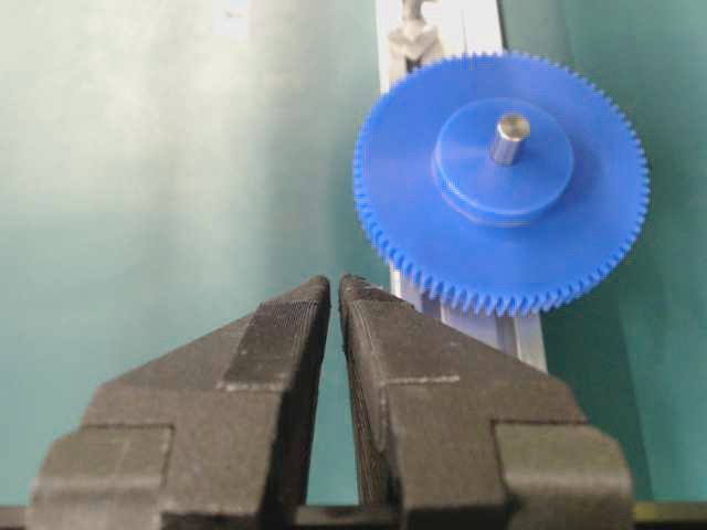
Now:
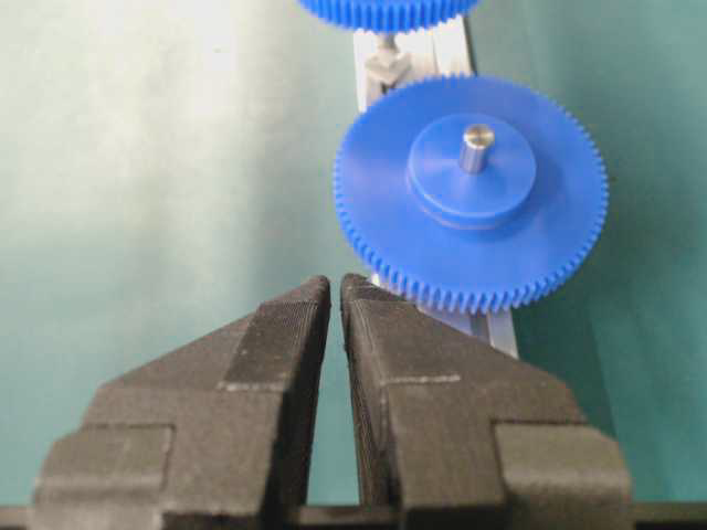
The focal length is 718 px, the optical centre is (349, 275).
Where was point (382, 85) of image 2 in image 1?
[407, 61]
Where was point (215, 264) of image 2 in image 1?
[225, 250]
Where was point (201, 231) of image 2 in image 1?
[210, 214]
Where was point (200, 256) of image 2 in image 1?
[209, 242]
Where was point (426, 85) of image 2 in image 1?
[456, 64]
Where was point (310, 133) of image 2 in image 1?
[328, 109]
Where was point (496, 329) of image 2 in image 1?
[523, 332]
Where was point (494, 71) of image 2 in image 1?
[527, 48]
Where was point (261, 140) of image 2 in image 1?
[275, 116]
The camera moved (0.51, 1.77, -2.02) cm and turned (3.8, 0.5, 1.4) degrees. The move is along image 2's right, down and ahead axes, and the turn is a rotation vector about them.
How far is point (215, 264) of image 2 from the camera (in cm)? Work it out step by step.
Same point in image 1: (225, 250)
Lens distortion: small
Without the rotation = (225, 250) rotated by (-3.8, -0.5, -1.4) degrees = (219, 301)
Shift in y = 301 - 264 = 37 px
Pixels from centre = 301 - 275 = 26 px
Depth = (focal length * move down - pixels from centre * move ahead) / shift = (718 * 1.77 - 26 * (-2.02)) / 37 = (1270.86 - (-52.52)) / 37 = 1323.38 / 37 = 35.8 cm
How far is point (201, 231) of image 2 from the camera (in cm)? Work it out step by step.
Same point in image 1: (210, 214)
Lens distortion: small
Without the rotation = (210, 214) rotated by (-3.8, -0.5, -1.4) degrees = (203, 265)
Shift in y = 265 - 231 = 34 px
Pixels from centre = 265 - 275 = -10 px
Depth = (focal length * move down - pixels from centre * move ahead) / shift = (718 * 1.77 - (-10) * (-2.02)) / 34 = (1270.86 - 20.2) / 34 = 1250.66 / 34 = 36.8 cm
